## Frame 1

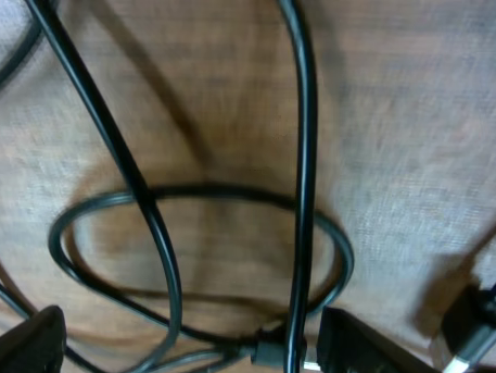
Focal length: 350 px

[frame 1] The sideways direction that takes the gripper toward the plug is right.
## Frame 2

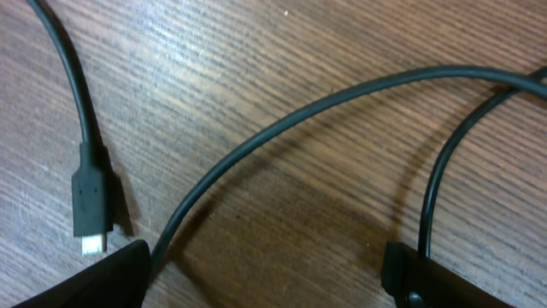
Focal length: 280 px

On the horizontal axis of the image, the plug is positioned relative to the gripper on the left.
